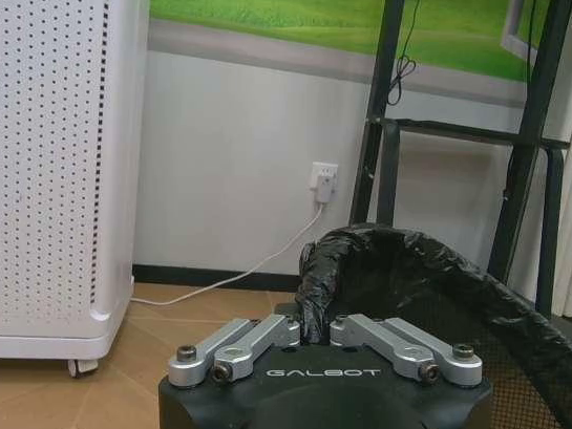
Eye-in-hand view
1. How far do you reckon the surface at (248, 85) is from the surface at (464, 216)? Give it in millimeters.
846 mm
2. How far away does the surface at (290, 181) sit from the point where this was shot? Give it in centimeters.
129.0 cm
